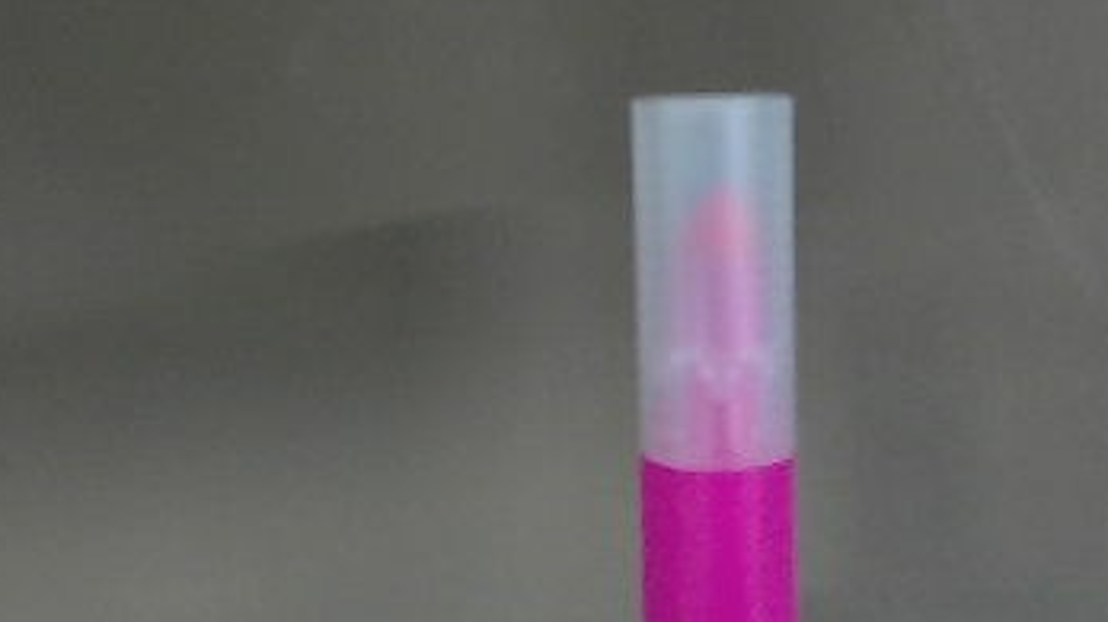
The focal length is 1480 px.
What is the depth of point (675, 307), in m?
0.141
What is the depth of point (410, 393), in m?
0.203
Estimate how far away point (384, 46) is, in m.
0.191
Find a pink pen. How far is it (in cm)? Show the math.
Location: (710, 151)
Edges: (645, 554), (792, 552)
Span in the image = √((792 - 645)² + (554 - 552)²) = 147 px
Real span ≈ 1.4 cm
Distance from the camera = focal length × real span / span in the image = 1480 × 1.4 / 147 = 14.1 cm
